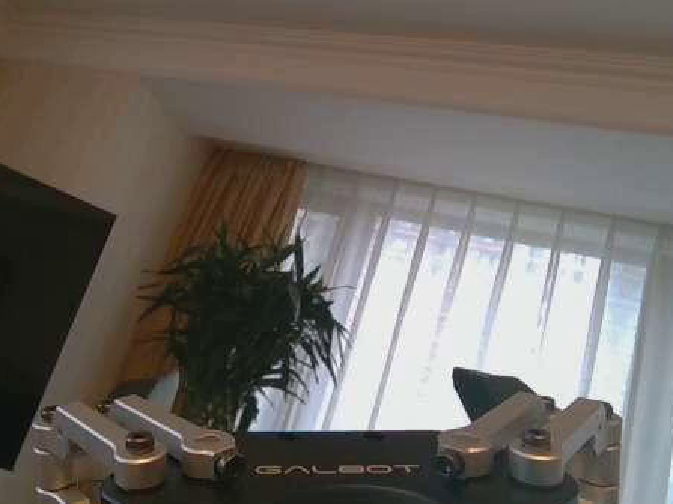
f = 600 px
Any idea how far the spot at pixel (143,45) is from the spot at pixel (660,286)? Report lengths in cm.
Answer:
231.3
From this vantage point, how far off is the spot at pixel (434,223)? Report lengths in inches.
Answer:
109.8
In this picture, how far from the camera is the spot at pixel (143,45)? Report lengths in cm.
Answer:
234.6
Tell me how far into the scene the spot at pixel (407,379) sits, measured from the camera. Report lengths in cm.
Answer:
257.2
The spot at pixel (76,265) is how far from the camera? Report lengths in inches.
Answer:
79.1
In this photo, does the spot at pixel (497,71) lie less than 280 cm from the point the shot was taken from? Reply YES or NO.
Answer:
YES.
